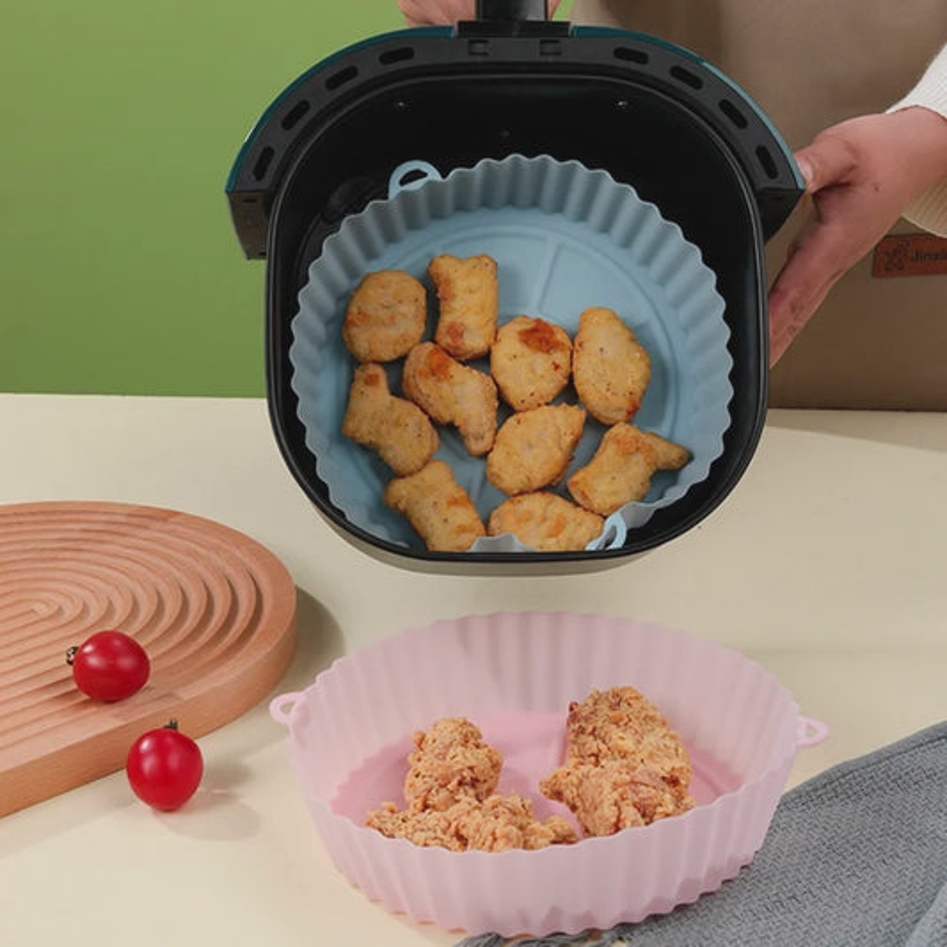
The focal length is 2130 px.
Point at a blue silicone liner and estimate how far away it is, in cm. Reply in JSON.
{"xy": [539, 278], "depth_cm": 94.4}
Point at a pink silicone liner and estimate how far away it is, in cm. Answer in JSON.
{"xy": [510, 704], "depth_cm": 87.8}
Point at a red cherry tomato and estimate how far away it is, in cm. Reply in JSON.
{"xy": [164, 768], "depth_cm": 80.3}
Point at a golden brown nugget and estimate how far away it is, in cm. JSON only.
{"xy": [475, 825], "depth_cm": 75.5}
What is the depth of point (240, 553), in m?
0.995
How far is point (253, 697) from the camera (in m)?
0.897
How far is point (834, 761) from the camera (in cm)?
84.5
